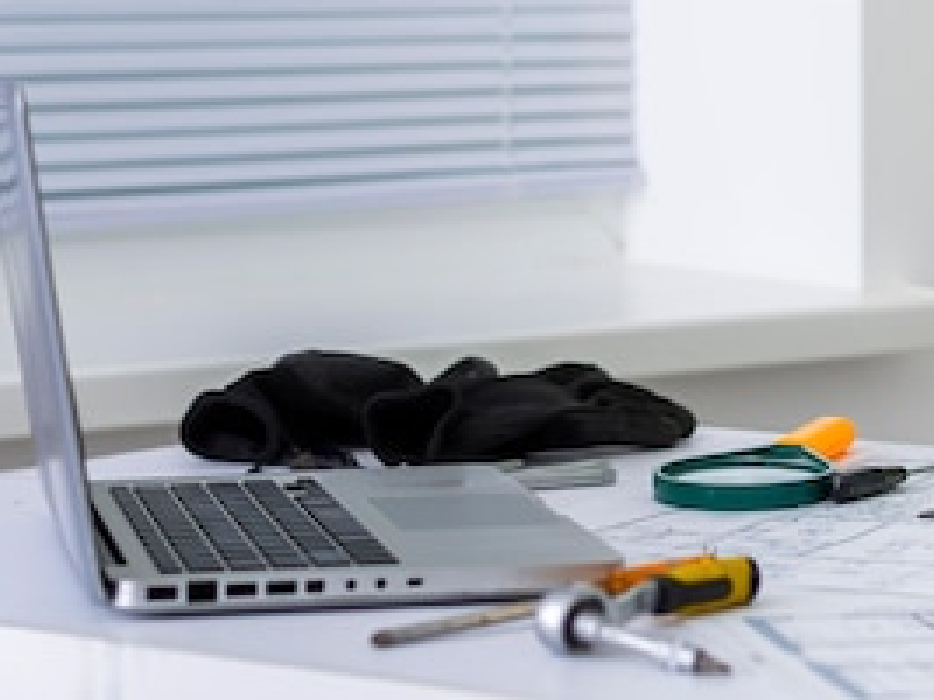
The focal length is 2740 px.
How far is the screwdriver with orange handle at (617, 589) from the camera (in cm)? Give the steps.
Endpoints: (371, 635), (760, 579)
Real size ≈ 18.8 cm
Apparent size = √((760 − 371)² + (635 − 579)²) = 393 px
Depth = focal length × real size ÷ apparent size = 2740 × 18.8 ÷ 393 = 131.1 cm
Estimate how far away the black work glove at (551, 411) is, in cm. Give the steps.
Endpoints: (363, 426), (695, 415)
Real size ≈ 23.2 cm
Apparent size = √((695 − 363)² + (426 − 415)²) = 332 px
Depth = focal length × real size ÷ apparent size = 2740 × 23.2 ÷ 332 = 191.5 cm
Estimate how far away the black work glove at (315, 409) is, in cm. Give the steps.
Endpoints: (180, 440), (422, 380)
Real size ≈ 17.8 cm
Apparent size = √((422 − 180)² + (440 − 380)²) = 249 px
Depth = focal length × real size ÷ apparent size = 2740 × 17.8 ÷ 249 = 195.9 cm
